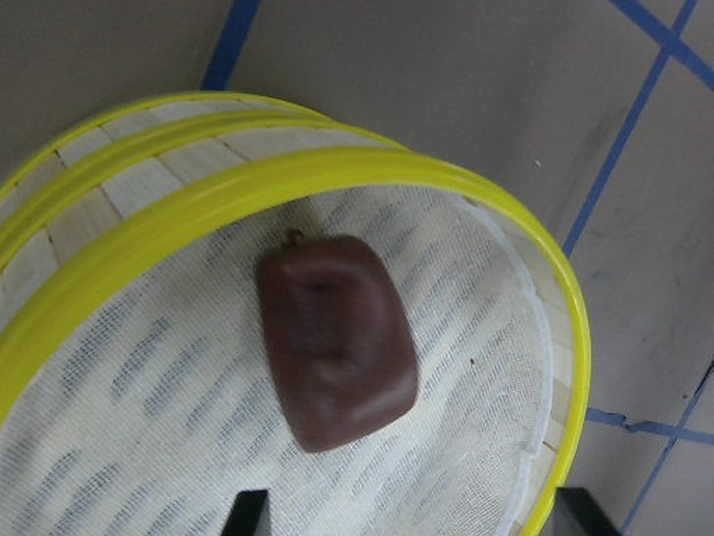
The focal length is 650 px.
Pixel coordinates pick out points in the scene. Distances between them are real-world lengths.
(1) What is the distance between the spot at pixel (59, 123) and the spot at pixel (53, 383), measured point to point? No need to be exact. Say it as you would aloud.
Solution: one hundred seven millimetres
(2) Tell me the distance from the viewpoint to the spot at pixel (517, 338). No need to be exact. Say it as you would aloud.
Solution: two hundred sixty-five millimetres
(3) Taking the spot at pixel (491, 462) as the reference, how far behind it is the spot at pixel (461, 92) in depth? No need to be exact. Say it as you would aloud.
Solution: forty-five millimetres
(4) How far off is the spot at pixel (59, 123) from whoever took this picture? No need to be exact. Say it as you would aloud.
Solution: two hundred forty-four millimetres
